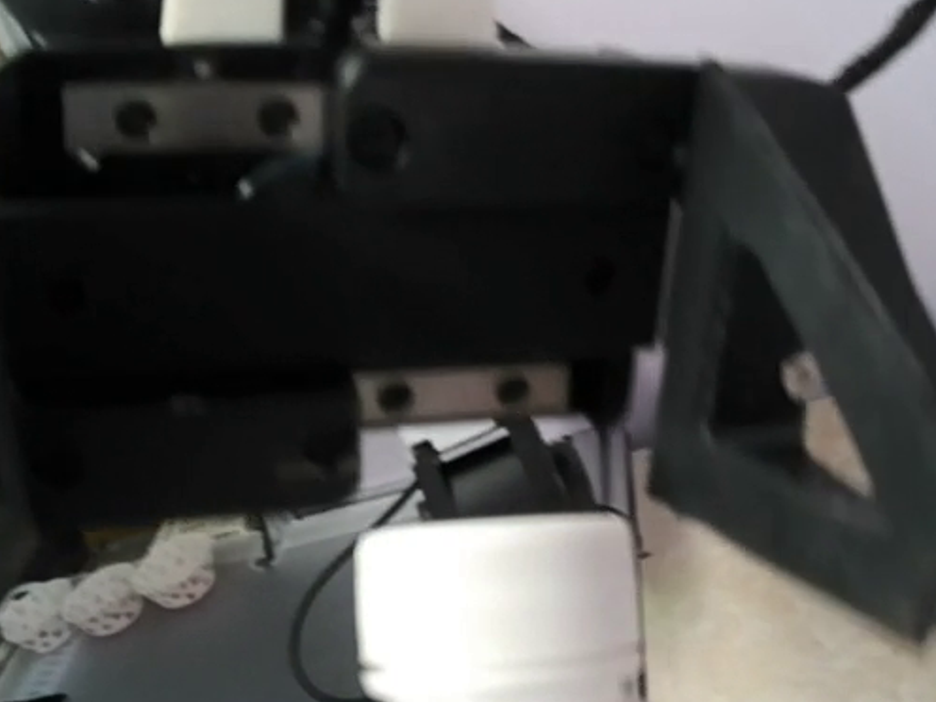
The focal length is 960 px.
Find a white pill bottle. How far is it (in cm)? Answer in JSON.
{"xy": [501, 623], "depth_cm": 7.4}
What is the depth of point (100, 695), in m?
0.654
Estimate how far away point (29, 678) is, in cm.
70.1
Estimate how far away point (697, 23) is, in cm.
61.2
